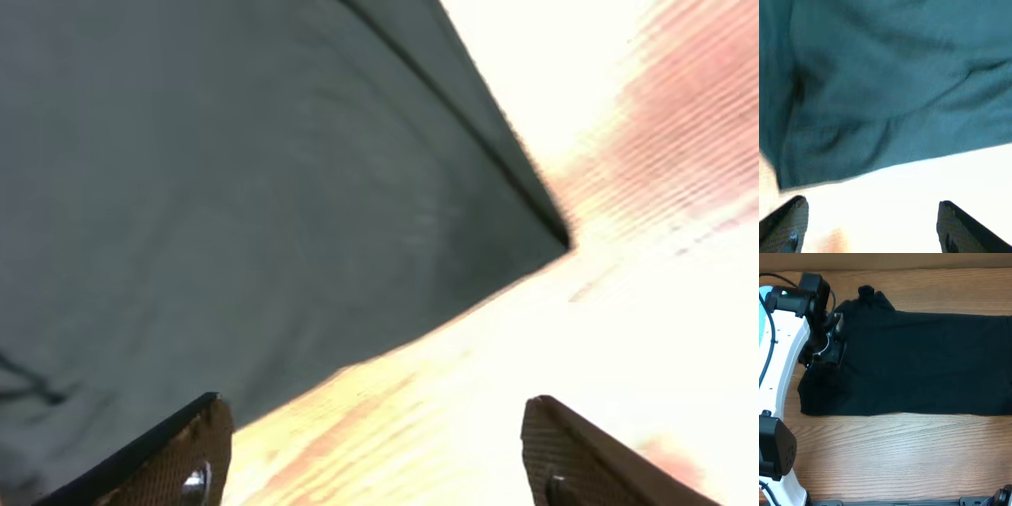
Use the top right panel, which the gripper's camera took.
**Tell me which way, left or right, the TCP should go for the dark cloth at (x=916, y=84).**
right

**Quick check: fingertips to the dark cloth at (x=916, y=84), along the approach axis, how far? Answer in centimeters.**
approximately 16 cm

